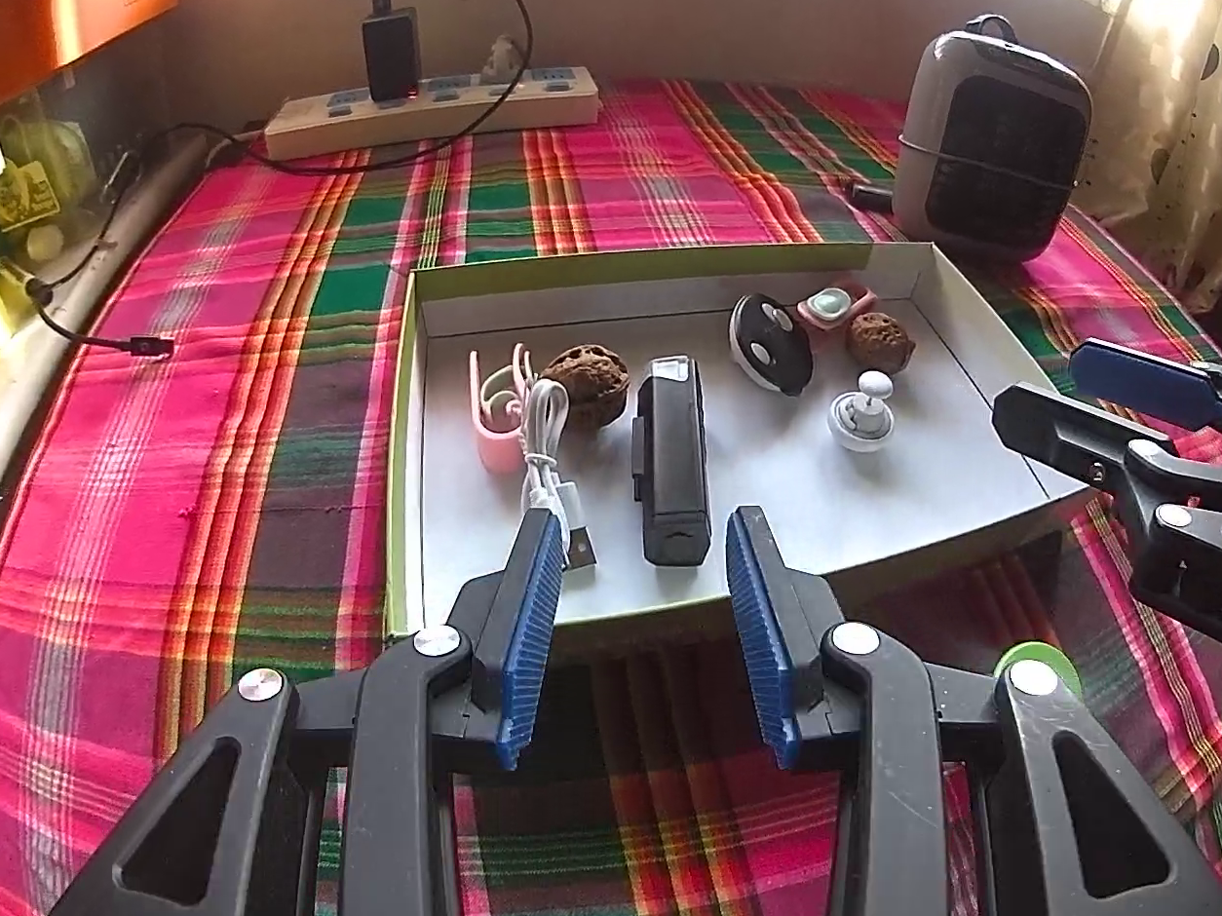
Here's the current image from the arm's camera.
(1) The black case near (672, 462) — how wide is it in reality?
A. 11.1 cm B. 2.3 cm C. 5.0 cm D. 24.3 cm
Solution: B
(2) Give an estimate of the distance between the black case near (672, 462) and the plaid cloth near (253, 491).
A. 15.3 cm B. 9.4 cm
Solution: A
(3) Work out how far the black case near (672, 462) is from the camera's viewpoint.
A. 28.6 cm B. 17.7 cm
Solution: B
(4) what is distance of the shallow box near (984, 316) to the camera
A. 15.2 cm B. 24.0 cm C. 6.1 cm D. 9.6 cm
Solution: B
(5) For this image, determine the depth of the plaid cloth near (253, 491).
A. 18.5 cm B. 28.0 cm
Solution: A
